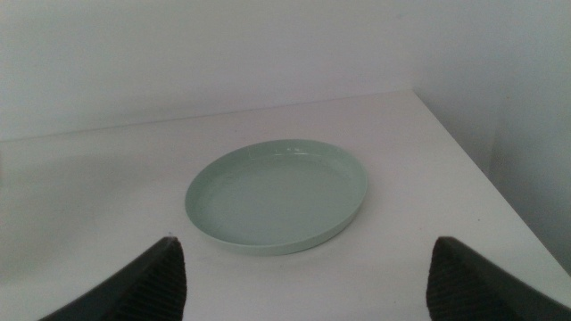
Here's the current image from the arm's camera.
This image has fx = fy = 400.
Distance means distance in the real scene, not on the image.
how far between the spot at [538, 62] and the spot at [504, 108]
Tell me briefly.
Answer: Roughly 10.7 centimetres in a straight line.
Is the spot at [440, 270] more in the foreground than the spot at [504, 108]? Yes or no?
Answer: Yes
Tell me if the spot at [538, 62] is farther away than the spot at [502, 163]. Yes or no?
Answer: No
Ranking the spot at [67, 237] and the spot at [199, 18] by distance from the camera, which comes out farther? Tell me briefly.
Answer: the spot at [199, 18]
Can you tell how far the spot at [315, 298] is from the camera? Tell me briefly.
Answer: 31.4 centimetres from the camera.
